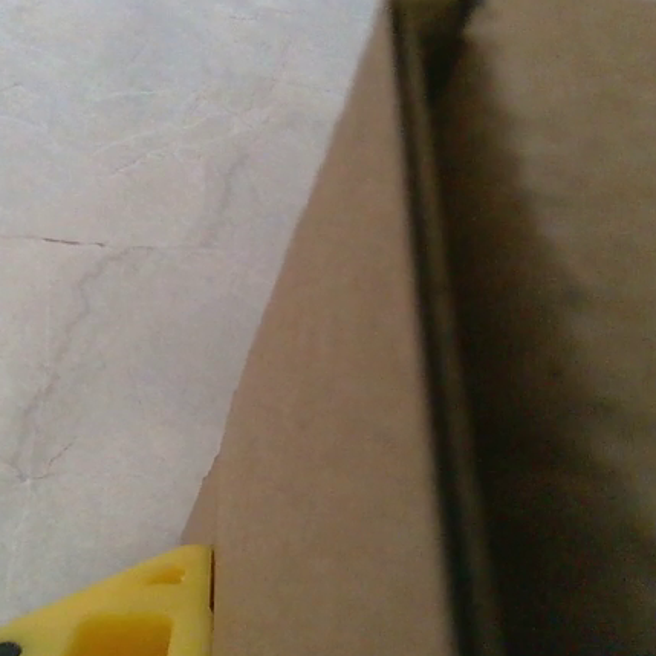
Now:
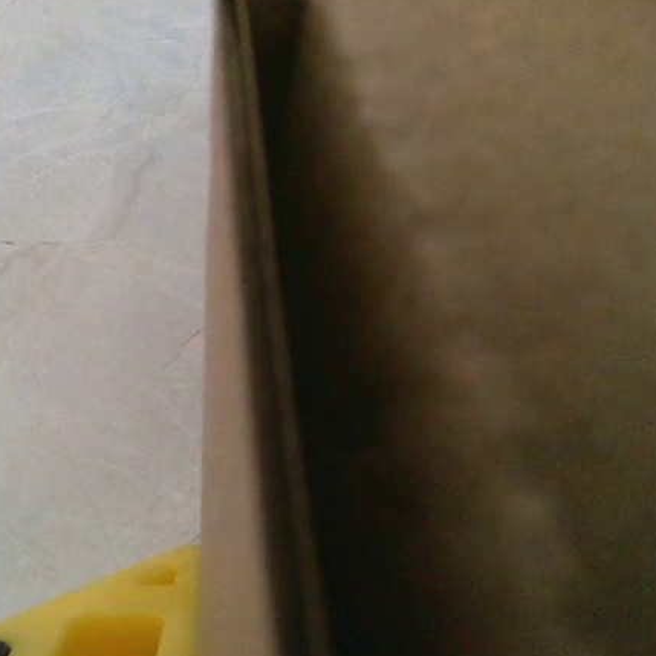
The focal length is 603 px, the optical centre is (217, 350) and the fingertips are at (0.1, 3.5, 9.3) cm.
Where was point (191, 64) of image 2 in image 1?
[278, 52]
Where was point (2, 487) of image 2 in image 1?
[109, 513]
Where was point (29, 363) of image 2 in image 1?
[129, 380]
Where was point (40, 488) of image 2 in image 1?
[147, 515]
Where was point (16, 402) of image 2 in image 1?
[118, 422]
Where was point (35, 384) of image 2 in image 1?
[137, 403]
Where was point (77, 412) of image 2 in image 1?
[179, 435]
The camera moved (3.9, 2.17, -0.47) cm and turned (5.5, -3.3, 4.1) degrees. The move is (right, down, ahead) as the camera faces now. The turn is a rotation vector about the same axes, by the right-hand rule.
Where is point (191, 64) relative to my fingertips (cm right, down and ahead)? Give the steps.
Same point in image 1: (278, 52)
Lens distortion: small
Without the rotation = (278, 52) rotated by (-5.5, 3.3, -4.1) degrees = (291, 115)
Parallax in x = 291 - 191 = 100 px
Pixels from centre = 291 - 217 = 74 px
Depth = (focal length × move right - pixels from centre × move ahead) / parallax = (603 × 3.9 - 74 × (-0.47)) / 100 = (2351.7 - (-34.78)) / 100 = 2386.48 / 100 = 23.9 cm
Right of the camera = (x - centre x) × depth / focal length = (191 - 217) × 23.9 / 603 = -1.0 cm
Down from the camera = (y - centre y) × depth / focal length = (64 - 350) × 23.9 / 603 = -11.3 cm
Offset = (right, down, depth) - fingertips = (-1.0, -11.3, 23.9) - (0.1, 3.5, 9.3) = (-1.1, -14.8, 14.6) cm
If I closed now, would that point be between the fingertips? no
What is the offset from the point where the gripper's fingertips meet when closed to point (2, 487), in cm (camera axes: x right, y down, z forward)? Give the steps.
Same point in image 1: (109, 513)
Lens distortion: small
Without the rotation = (109, 513) rotated by (-5.5, 3.3, -4.1) degrees = (156, 582)
Parallax in x = 156 - 2 = 154 px
Pixels from centre = 156 - 217 = -61 px
Depth = (focal length × move right - pixels from centre × move ahead) / parallax = (603 × 3.9 - (-61) × (-0.47)) / 154 = (2351.7 - 28.67) / 154 = 2323.03 / 154 = 15.1 cm
Right of the camera = (x - centre x) × depth / focal length = (2 - 217) × 15.1 / 603 = -5.4 cm
Down from the camera = (y - centre y) × depth / focal length = (487 - 350) × 15.1 / 603 = 3.4 cm
Offset = (right, down, depth) - fingertips = (-5.4, 3.4, 15.1) - (0.1, 3.5, 9.3) = (-5.5, -0.1, 5.8) cm
If I closed now, would that point be between the fingertips? no
